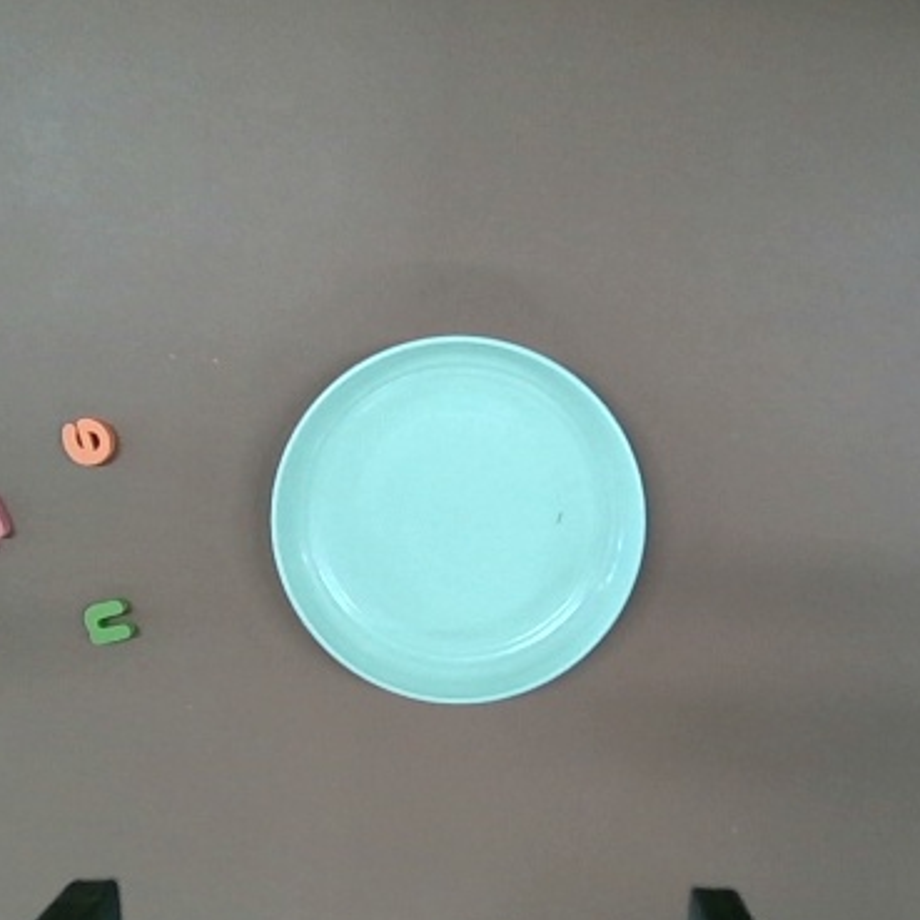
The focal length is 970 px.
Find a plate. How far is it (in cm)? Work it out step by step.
Location: (457, 497)
Edge pixels: (273, 519), (644, 519)
Size in the image = 644 - 273 = 371 px
Real size ≈ 19.8 cm
Depth = focal length · real size / size in the image = 970 · 19.8 / 371 = 51.8 cm
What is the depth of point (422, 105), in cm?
49.0
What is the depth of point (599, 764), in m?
0.571
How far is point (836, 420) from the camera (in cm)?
52.5
